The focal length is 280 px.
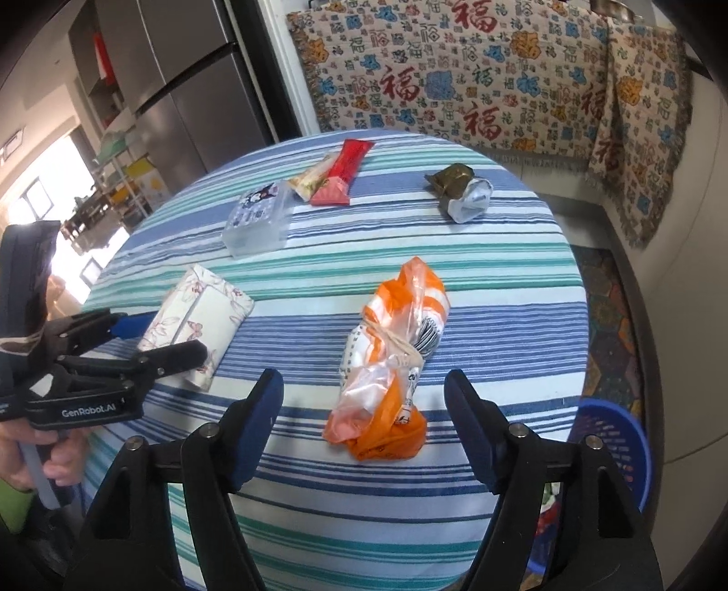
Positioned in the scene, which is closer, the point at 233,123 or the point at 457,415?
the point at 457,415

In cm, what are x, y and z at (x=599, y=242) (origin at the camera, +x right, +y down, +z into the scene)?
(87.6, -21.9, 73.9)

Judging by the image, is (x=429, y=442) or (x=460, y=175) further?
(x=460, y=175)

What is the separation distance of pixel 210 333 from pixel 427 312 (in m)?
0.14

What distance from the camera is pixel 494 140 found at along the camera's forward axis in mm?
698

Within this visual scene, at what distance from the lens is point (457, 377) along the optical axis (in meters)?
0.11

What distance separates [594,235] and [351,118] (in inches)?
38.61

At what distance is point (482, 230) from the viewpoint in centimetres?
21.9

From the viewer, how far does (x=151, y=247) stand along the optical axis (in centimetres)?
33.2

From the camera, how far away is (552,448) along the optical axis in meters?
0.06

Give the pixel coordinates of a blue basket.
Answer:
(610, 437)

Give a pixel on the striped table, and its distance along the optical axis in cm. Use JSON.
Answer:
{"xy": [455, 282], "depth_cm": 19.0}

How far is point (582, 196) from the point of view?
723 millimetres

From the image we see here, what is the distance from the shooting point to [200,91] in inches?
28.59

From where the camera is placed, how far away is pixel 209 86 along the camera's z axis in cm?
70.9

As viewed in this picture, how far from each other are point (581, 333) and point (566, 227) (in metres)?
0.96

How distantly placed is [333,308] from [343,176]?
0.528 feet

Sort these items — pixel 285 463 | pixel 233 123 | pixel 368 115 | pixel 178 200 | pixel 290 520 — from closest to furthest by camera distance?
pixel 290 520 → pixel 285 463 → pixel 178 200 → pixel 368 115 → pixel 233 123

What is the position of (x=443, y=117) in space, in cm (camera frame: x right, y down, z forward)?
(25.0, -56.3, 69.6)
